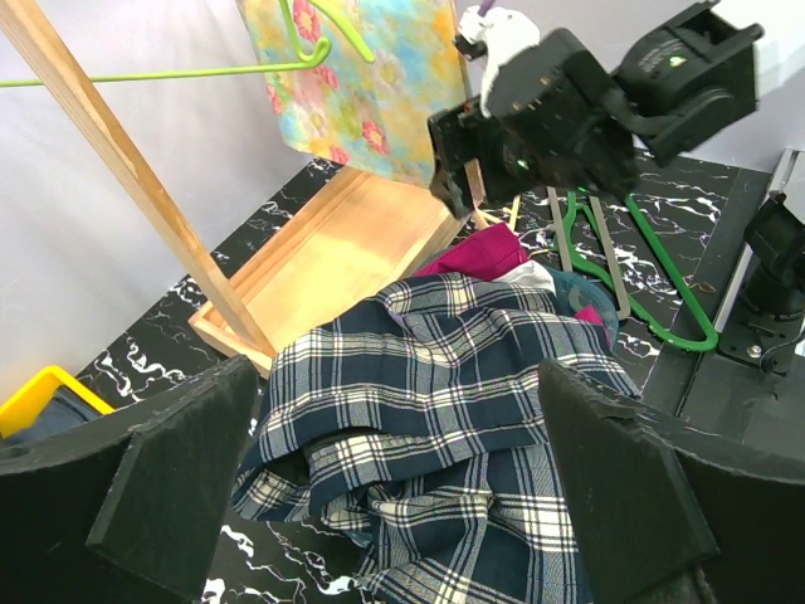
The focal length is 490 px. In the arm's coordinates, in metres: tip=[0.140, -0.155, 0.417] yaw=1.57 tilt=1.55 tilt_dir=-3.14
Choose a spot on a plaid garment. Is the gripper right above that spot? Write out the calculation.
Plaid garment: at (400, 433)
Where the gripper would land: (472, 568)
Offset right in the image ≈ -0.051 m
Offset up in the image ≈ 0.102 m
Image right, in the arm's axes = (cos(yaw), sin(yaw)) = (cos(1.57), sin(1.57)) = (0.001, 1.000)
Image up, in the arm's axes = (-sin(yaw), cos(yaw)) = (-1.000, 0.001)
Move = offset right × image right + offset up × image up = -0.051 × (0.001, 1.000) + 0.102 × (-1.000, 0.001) = (-0.102, -0.051) m
Goal = tip + move = (0.140, -0.155) + (-0.102, -0.051) = (0.038, -0.206) m
Distance to move = √((-0.102)² + (-0.051)²) = 0.114 m
Lined up (within 0.02 m)? 0.114 ≥ 0.02, so no
